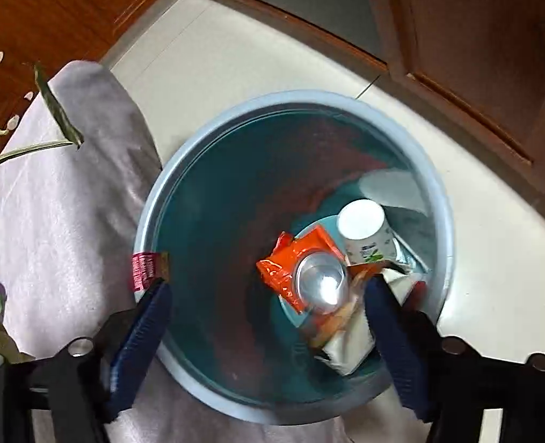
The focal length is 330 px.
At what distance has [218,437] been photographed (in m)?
0.197

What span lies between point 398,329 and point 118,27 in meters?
1.485

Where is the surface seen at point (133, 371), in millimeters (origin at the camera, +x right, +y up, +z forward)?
(-36, -40, 76)

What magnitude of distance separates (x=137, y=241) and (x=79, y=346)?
191mm

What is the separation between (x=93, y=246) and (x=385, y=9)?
18.54 inches

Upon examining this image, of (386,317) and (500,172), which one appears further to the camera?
(500,172)

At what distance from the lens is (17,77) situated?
0.956 meters

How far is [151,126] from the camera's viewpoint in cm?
98.7

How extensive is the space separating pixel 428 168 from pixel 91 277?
0.239m

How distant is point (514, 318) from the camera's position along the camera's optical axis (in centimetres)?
45.0

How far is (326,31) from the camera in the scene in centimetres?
63.8

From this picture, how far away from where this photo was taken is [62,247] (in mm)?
227

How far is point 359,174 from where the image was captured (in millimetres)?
312

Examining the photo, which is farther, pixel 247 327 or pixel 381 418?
pixel 381 418

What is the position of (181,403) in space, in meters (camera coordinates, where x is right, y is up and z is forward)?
(-0.062, -0.127, 0.197)

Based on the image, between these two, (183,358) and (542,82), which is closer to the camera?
(183,358)

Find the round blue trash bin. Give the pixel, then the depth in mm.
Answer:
(176, 184), 268 mm

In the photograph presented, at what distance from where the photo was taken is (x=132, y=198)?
12.86 inches
